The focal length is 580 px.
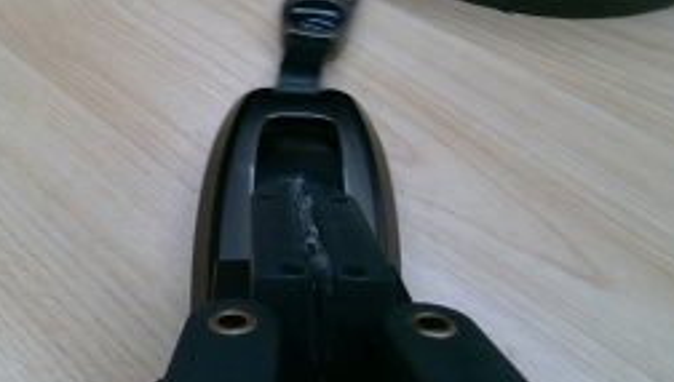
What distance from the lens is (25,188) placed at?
0.131 m

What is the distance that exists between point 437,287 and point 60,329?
8.0 cm

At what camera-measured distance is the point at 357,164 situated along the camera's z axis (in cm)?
11.7

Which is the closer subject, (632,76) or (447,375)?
(447,375)

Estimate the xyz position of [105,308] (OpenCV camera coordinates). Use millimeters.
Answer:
(-49, 25, 116)

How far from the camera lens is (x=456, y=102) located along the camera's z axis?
162 mm

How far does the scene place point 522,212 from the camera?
0.144m

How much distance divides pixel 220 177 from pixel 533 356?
72mm

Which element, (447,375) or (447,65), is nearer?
(447,375)

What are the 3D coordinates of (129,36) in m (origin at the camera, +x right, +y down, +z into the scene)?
(-0.061, -0.045, 0.164)

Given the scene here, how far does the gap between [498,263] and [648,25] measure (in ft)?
0.333

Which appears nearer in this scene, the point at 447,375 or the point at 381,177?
the point at 447,375

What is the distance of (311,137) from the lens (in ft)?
0.419

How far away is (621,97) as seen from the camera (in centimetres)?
17.0

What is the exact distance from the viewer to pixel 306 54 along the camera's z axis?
6.37 inches

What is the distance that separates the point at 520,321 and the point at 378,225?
4.4cm

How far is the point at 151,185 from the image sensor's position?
5.34 inches

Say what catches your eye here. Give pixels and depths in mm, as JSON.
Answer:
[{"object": "black key fob", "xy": [292, 164], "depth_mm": 120}]
